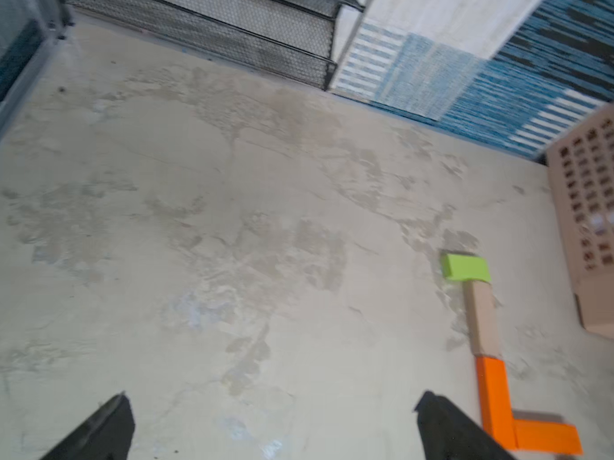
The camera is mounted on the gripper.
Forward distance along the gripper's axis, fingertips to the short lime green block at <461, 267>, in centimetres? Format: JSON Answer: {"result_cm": 27.4}
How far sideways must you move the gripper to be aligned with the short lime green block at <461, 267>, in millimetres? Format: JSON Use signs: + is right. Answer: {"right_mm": 230}
